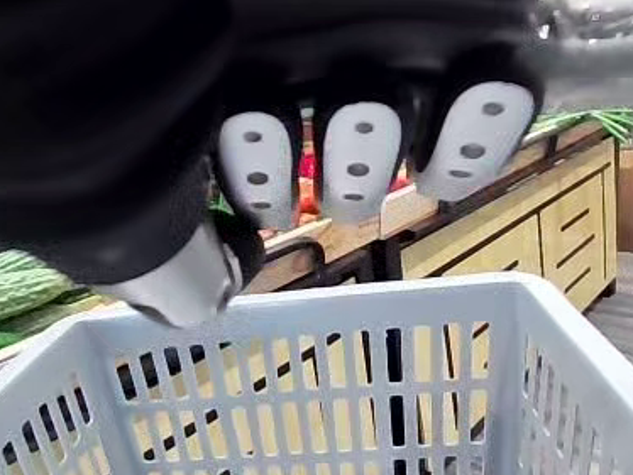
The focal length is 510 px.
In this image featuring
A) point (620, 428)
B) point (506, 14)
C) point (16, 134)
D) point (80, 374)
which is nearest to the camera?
point (16, 134)

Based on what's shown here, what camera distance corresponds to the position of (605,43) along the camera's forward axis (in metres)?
0.077

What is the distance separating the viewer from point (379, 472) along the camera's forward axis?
31.0 centimetres

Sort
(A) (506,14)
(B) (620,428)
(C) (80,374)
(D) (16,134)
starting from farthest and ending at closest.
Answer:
(C) (80,374) > (B) (620,428) > (A) (506,14) > (D) (16,134)

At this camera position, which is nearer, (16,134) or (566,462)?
(16,134)

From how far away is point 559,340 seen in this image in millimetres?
215

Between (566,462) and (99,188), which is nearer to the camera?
(99,188)

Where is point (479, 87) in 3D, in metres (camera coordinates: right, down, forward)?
(0.024, -0.022, 0.078)

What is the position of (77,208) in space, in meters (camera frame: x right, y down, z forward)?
(-0.032, -0.004, 0.065)

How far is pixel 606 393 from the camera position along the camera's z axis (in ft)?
0.562

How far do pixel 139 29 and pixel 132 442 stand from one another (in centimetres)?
29.8

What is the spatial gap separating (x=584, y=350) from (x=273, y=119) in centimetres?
16.0

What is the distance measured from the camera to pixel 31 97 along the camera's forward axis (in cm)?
5.2

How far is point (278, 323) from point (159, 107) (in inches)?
8.89

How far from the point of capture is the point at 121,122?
2.31 inches

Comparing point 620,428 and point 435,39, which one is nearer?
point 435,39

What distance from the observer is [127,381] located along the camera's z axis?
29.7cm

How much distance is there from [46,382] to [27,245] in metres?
0.200

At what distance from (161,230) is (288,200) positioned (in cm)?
2.8

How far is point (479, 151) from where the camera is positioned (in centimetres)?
9.1

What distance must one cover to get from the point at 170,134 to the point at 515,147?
0.190 feet

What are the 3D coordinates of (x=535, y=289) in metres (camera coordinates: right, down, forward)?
(0.102, 0.024, 0.252)

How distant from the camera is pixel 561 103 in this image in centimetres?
8.2
